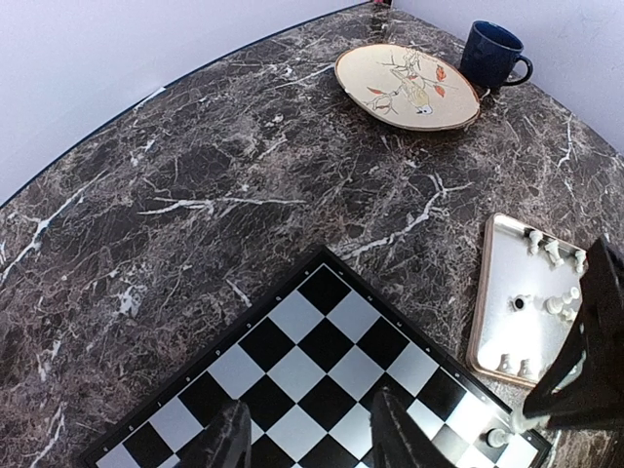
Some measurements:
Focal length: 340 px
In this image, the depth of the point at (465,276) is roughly 291 mm.
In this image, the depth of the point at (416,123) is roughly 369 mm.
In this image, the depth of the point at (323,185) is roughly 337 mm.
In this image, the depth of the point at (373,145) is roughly 368 mm.
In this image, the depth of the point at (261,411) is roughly 216 mm.
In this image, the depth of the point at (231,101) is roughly 400 mm.
